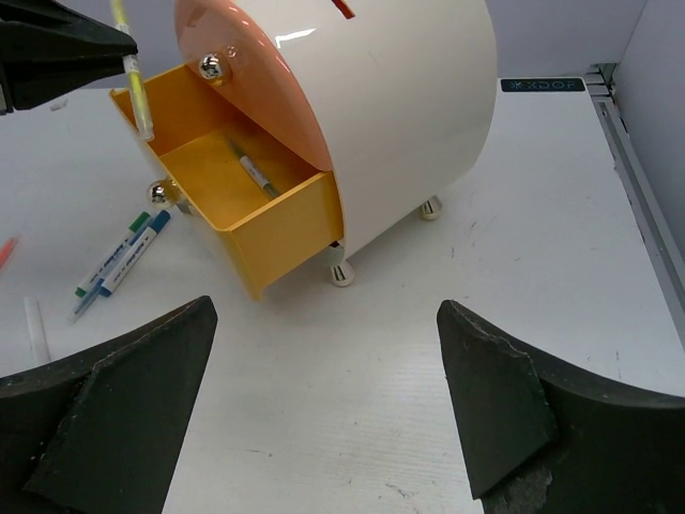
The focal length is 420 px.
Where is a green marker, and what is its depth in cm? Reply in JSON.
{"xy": [143, 220], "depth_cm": 50.5}
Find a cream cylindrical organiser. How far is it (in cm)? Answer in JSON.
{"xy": [358, 101], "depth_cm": 26.1}
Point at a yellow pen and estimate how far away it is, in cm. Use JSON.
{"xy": [139, 99], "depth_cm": 26.9}
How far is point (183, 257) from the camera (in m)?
0.47
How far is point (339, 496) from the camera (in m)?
0.32
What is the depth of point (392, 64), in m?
0.27
